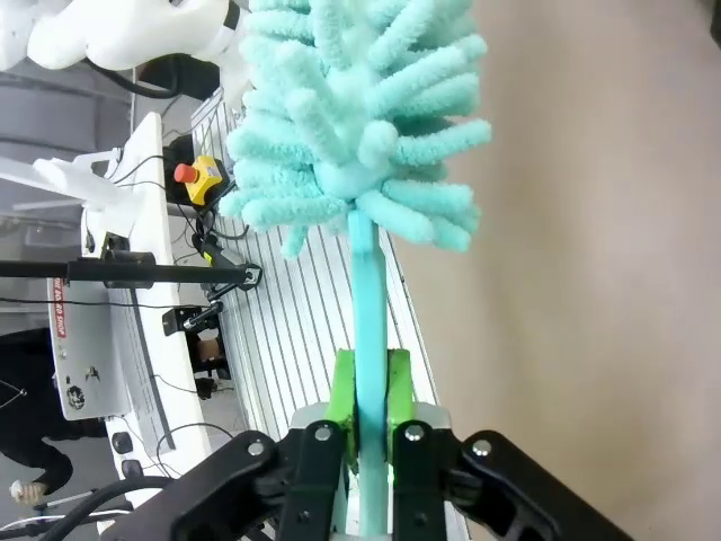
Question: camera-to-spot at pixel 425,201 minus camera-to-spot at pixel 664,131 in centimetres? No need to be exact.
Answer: -16 cm.

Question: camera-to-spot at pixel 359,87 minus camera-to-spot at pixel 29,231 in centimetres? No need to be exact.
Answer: -208 cm.

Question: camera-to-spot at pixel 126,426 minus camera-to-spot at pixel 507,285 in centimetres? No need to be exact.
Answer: 55 cm.

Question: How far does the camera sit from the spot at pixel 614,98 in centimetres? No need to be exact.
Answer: 29 cm.

